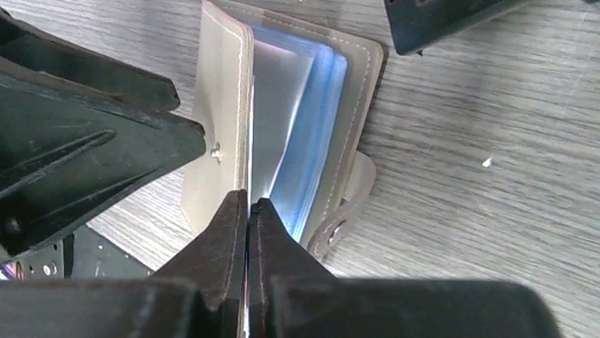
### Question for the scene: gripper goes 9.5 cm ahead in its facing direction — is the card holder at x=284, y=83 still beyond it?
no

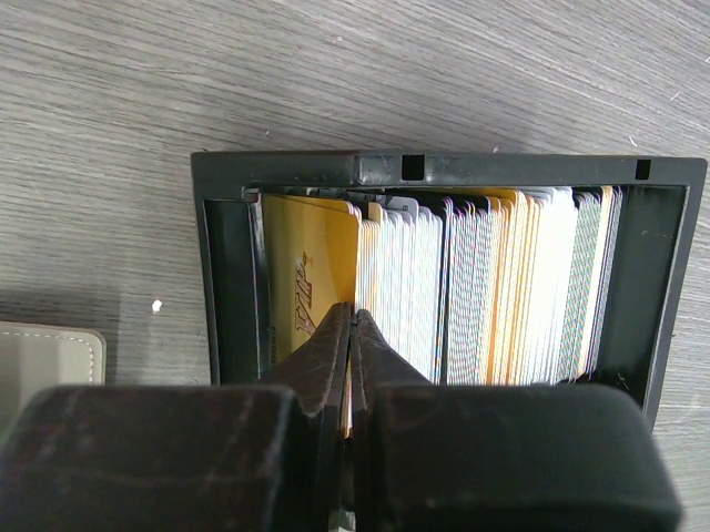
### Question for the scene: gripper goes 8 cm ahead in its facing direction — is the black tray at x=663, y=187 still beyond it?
no

